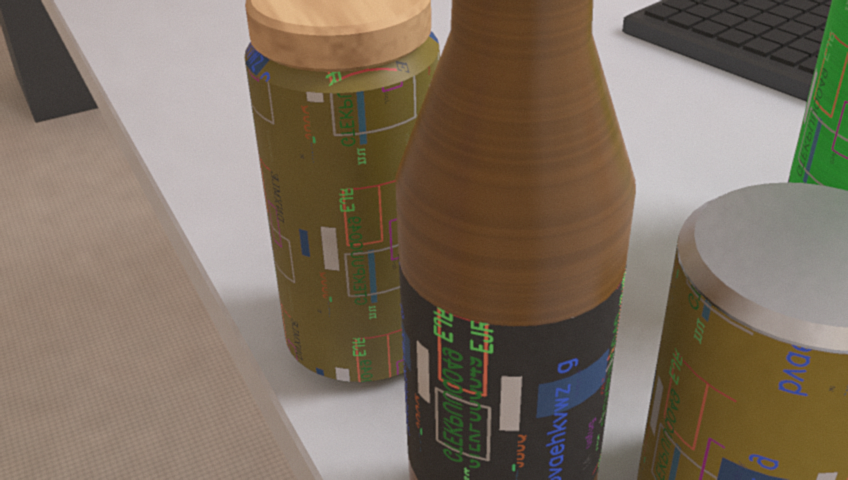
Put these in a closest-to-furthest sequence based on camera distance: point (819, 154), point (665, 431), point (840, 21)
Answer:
point (665, 431)
point (840, 21)
point (819, 154)

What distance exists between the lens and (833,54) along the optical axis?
0.360 meters

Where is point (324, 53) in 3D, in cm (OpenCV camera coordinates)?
(-3.0, -5.7, 28.5)

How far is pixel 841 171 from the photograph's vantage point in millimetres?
368

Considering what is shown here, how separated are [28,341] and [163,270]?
0.271m

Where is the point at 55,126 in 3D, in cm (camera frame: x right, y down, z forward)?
(-87.9, -27.1, 222.9)

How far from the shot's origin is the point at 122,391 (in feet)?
4.949

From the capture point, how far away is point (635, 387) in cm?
36.6

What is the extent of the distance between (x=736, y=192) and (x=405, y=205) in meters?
0.111

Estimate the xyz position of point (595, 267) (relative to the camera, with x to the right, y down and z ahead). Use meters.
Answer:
(0.041, 0.006, 0.221)

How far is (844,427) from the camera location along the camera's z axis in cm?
24.3

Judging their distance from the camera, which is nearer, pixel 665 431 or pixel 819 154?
pixel 665 431

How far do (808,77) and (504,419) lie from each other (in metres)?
0.392

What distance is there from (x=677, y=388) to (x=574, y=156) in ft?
0.318

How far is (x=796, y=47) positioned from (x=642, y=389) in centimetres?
30.8

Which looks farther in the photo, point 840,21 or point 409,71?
point 840,21

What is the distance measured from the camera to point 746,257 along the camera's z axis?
0.827 feet

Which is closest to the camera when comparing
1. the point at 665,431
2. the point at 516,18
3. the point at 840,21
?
the point at 516,18

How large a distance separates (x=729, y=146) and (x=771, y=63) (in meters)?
0.085

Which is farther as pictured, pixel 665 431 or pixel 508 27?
pixel 665 431

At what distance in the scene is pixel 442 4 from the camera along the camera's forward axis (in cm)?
68.4

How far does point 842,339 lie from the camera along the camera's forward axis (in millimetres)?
228

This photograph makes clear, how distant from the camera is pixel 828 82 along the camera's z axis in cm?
36.5
